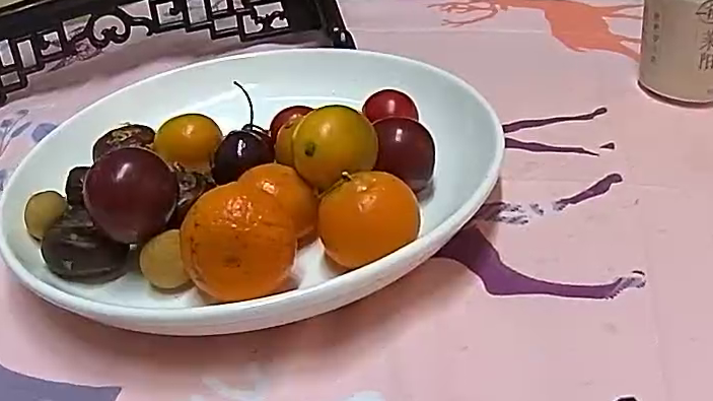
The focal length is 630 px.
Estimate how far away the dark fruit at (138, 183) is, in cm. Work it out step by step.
Real span ≈ 3.9 cm
Opposite edges: (101, 231), (160, 157)
Span in pixels = √((160 - 101)² + (231 - 157)²) = 95 px
Depth = focal length × real span / span in pixels = 630 × 3.9 / 95 = 25.9 cm
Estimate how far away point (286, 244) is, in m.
0.232
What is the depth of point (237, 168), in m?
0.286
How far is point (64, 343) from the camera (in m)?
0.246
